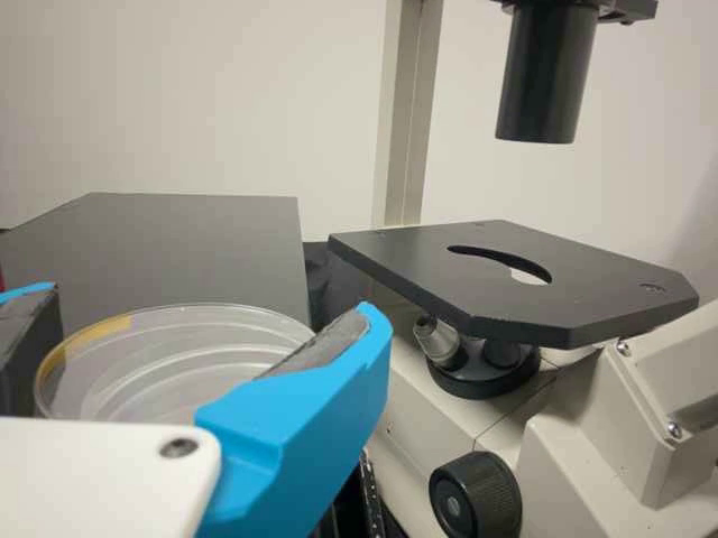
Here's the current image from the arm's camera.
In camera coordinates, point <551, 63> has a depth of twenty-five centimetres.
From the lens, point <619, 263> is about thirty-one centimetres away.
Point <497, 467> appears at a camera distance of twenty-five centimetres.
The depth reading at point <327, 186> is ninety-five centimetres.
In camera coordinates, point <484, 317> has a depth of twenty-two centimetres.
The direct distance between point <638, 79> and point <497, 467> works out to forty-seven centimetres.
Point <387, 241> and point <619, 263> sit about fifteen centimetres from each other.
